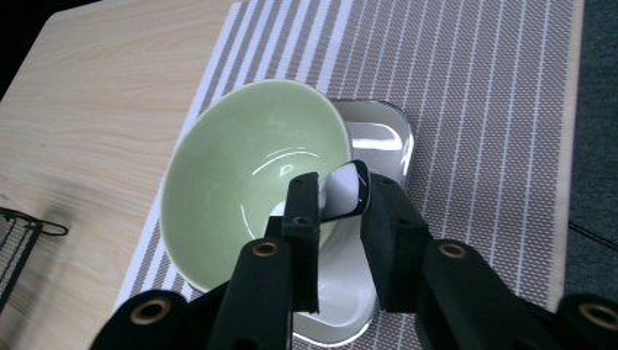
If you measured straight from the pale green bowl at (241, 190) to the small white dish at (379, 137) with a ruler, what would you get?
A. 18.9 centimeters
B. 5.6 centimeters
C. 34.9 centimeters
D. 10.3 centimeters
D
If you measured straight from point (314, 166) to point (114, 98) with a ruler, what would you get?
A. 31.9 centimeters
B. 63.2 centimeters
A
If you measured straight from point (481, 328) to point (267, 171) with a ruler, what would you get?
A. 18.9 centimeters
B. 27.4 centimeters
A
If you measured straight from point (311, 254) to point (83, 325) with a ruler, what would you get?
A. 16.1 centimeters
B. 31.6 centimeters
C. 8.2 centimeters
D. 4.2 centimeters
B
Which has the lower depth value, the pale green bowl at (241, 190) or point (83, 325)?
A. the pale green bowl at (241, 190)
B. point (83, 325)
A
